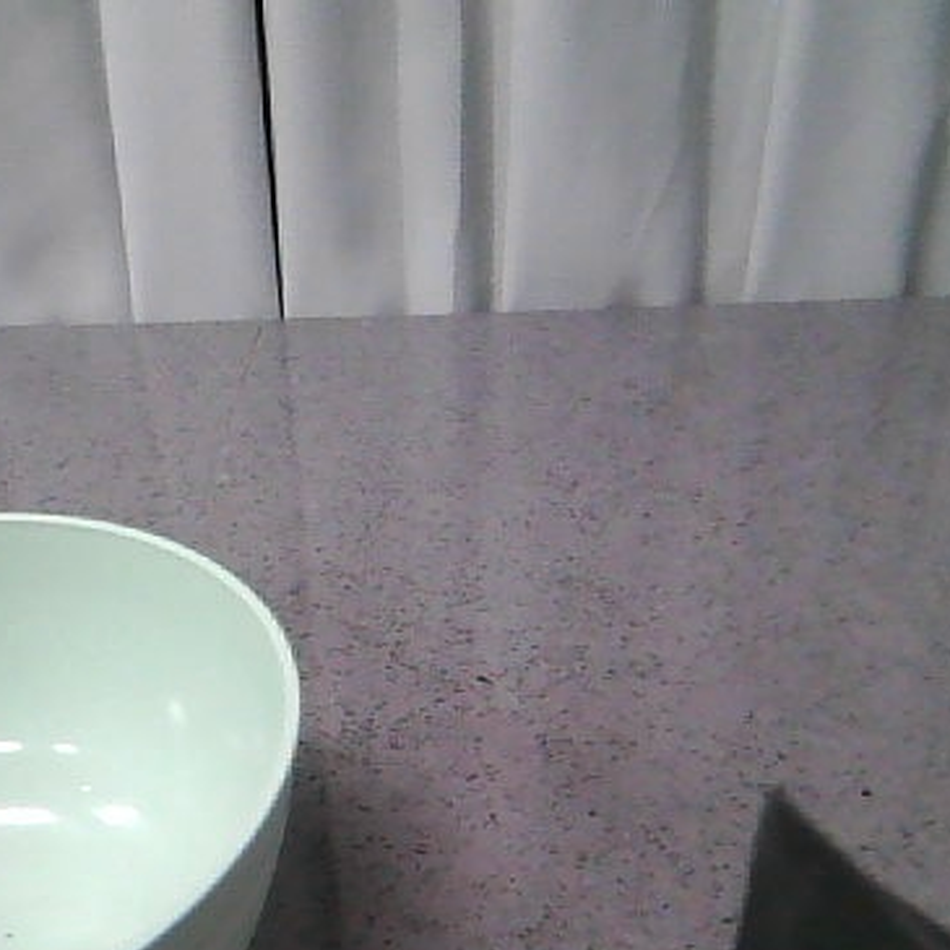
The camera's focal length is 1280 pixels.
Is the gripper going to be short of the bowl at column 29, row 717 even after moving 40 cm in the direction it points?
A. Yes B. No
B
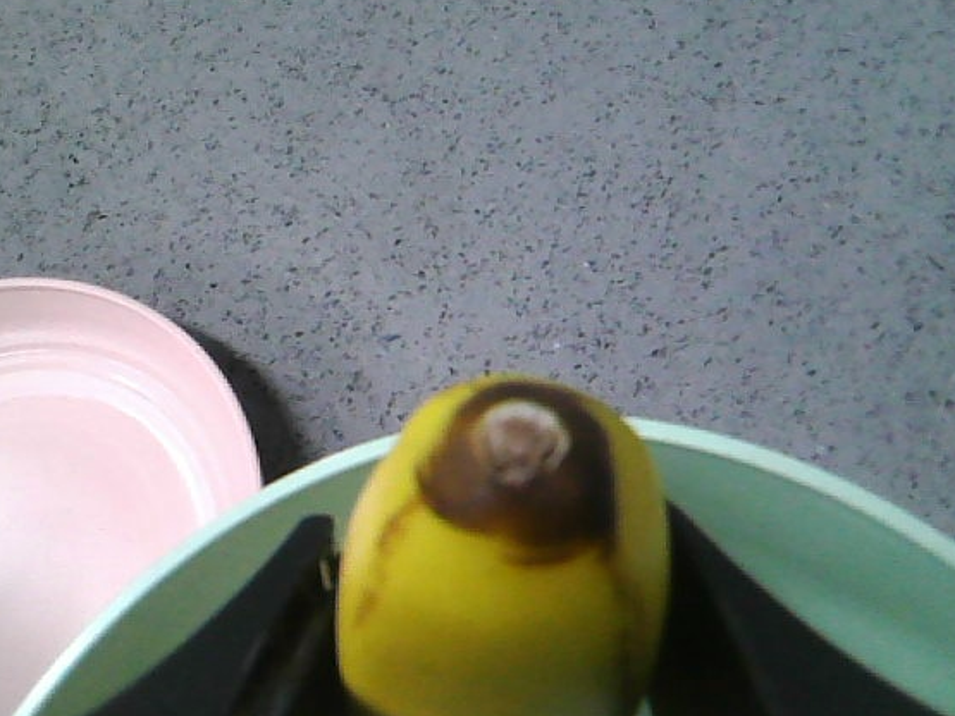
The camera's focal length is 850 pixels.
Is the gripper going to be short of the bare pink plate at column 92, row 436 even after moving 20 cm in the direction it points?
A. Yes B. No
B
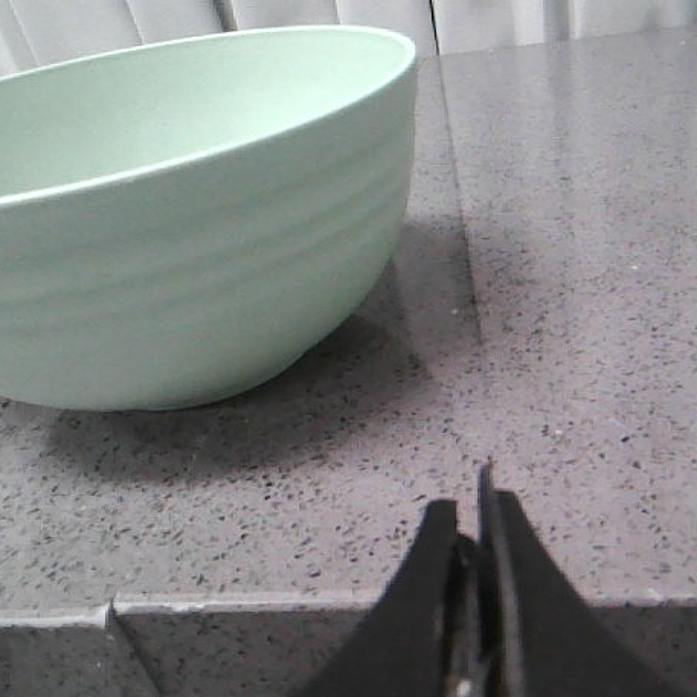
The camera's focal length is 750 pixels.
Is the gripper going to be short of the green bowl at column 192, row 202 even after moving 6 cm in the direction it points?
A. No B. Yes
B
